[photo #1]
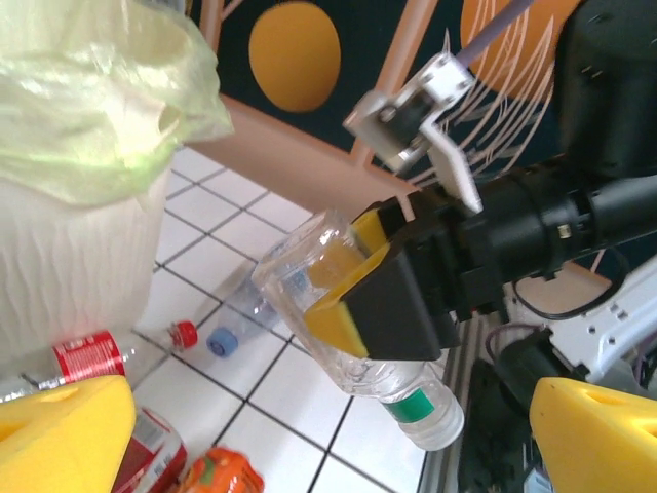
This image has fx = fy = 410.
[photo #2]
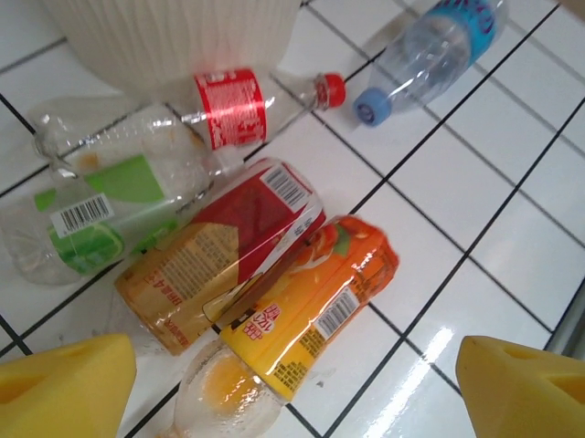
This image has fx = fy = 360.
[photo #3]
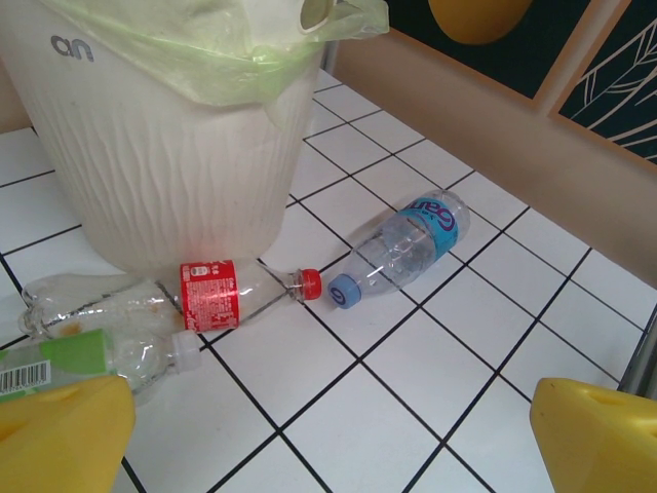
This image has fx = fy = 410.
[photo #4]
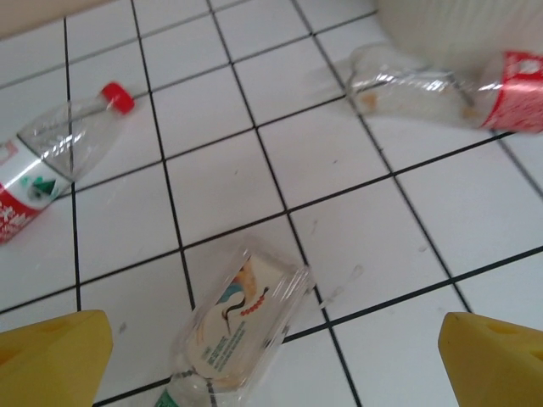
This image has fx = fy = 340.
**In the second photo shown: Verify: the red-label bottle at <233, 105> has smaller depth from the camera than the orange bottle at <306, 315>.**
No.

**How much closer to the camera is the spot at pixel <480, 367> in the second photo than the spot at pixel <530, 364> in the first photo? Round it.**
33 centimetres.

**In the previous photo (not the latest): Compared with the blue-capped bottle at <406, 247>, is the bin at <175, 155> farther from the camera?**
No.

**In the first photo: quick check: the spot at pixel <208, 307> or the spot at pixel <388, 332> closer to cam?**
The spot at pixel <388, 332>.

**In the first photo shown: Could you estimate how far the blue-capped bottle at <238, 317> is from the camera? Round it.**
About 52 centimetres.

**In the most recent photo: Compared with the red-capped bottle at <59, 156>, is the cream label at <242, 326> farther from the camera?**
No.

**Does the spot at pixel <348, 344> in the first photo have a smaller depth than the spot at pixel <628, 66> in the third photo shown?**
Yes.

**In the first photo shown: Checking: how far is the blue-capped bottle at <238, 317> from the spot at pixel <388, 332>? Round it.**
About 35 centimetres.

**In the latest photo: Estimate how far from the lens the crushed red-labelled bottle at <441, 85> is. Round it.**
About 33 centimetres.

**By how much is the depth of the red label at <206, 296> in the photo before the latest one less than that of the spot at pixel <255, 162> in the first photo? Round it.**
50 centimetres.

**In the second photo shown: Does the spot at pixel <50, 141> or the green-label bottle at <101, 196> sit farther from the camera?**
The spot at pixel <50, 141>.

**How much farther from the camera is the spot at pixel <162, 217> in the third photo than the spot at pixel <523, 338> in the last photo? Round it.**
26 centimetres.

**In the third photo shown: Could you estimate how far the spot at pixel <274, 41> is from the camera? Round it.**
About 24 centimetres.

